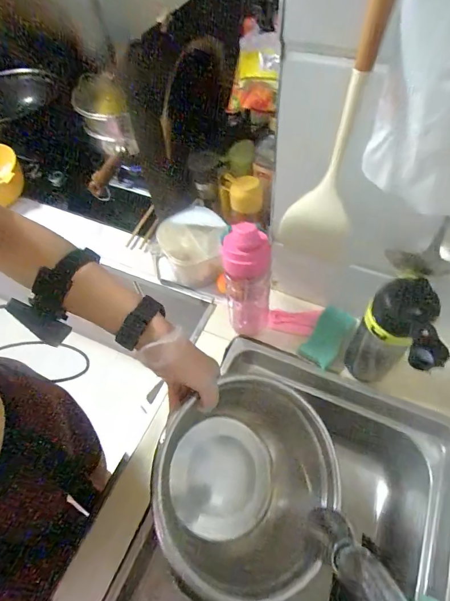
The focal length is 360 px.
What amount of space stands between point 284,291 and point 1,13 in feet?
3.232

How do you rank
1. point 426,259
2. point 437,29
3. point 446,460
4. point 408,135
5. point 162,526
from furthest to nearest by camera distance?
point 446,460
point 426,259
point 162,526
point 408,135
point 437,29

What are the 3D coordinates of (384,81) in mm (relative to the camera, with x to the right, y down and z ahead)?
(155, -212, 353)

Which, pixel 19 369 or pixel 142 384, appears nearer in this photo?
pixel 19 369

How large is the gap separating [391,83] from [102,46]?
3.100ft

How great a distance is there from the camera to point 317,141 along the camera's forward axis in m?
0.478

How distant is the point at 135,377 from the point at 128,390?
0.041 meters

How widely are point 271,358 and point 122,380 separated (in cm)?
55.8

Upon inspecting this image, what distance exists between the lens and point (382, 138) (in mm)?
382

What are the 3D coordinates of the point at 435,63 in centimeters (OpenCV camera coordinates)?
(17.5, -19.8, 30.3)

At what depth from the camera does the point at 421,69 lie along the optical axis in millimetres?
315

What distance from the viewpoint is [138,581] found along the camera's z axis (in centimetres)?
53.1

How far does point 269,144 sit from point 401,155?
34.9cm

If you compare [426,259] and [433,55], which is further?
[426,259]

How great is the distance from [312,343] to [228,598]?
0.405 meters

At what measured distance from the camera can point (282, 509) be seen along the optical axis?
47.9 centimetres

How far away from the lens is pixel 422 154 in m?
0.369

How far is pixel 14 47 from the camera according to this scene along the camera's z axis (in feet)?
3.079

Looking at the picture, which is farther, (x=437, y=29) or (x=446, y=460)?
(x=446, y=460)

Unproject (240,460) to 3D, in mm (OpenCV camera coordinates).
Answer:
(27, 277, 631)

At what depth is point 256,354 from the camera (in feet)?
2.264

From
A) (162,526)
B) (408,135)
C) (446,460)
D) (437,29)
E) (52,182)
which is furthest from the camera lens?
(52,182)

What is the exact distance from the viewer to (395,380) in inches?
25.30
